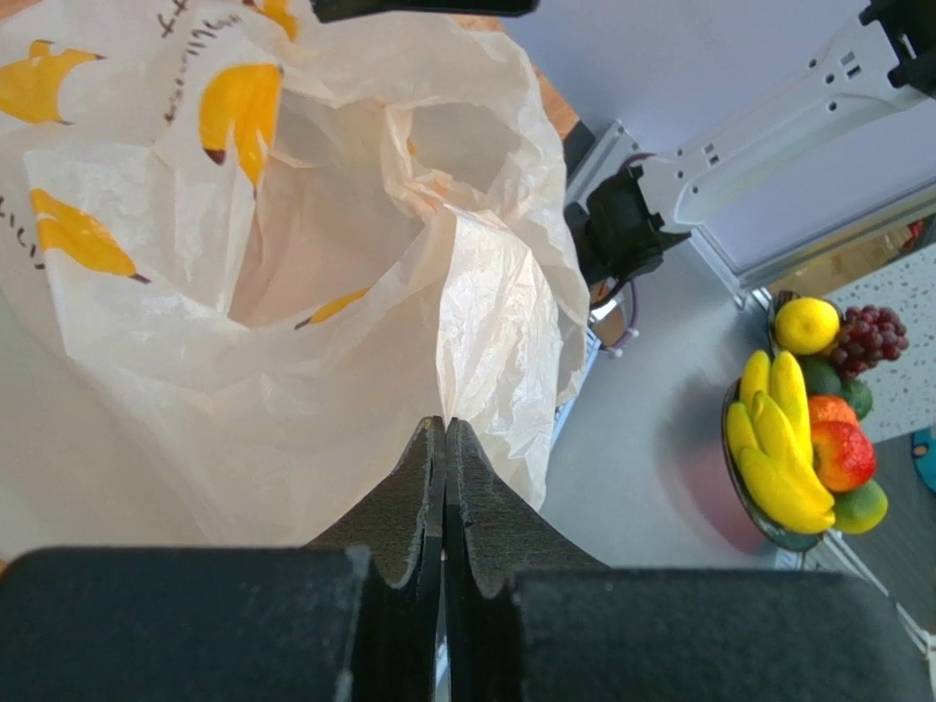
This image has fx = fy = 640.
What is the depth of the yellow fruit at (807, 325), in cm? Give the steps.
Real size ≈ 7.7 cm
Opposite edges: (807, 297), (807, 354)
Size in pixels = 354 - 297 = 57 px
Depth = focal length × real size / size in pixels = 640 × 7.7 / 57 = 86.5 cm
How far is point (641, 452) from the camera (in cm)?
65.3
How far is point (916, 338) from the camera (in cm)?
220.4
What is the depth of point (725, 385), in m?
0.794
